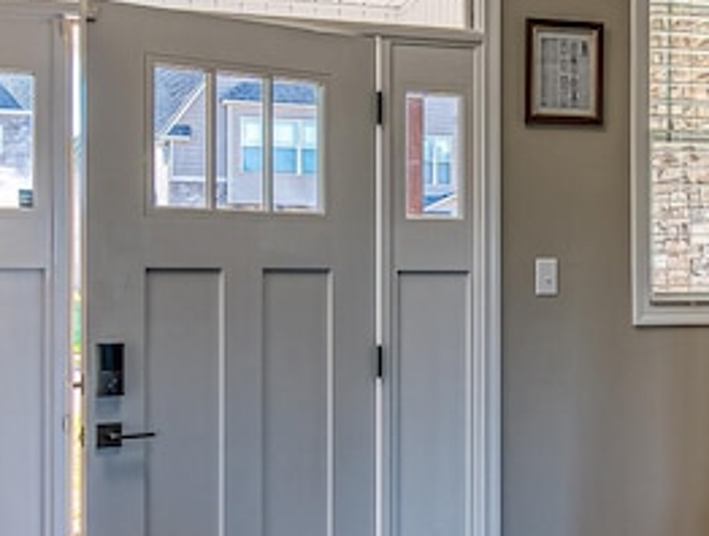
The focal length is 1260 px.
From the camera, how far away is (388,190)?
3824 millimetres

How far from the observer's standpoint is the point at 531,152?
3.90m

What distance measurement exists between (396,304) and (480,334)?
28 cm

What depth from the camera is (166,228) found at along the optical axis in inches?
138

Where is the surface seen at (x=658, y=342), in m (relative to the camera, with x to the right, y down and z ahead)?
(0.98, 0.24, 3.97)

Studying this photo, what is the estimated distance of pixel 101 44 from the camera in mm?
3439

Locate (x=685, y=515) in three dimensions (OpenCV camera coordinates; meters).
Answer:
(1.07, 0.81, 3.98)

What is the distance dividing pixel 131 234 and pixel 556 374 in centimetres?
136

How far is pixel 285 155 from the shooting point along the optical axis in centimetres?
368

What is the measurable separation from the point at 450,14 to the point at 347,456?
1536 mm

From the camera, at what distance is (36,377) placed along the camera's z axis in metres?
3.65

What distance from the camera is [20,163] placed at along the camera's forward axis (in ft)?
12.0

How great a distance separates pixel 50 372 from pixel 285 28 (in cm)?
116

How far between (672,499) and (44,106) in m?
2.24

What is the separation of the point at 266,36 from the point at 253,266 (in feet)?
2.14

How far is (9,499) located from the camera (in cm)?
364

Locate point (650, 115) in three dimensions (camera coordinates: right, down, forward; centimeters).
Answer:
(95, -50, 399)

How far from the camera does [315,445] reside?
3734mm
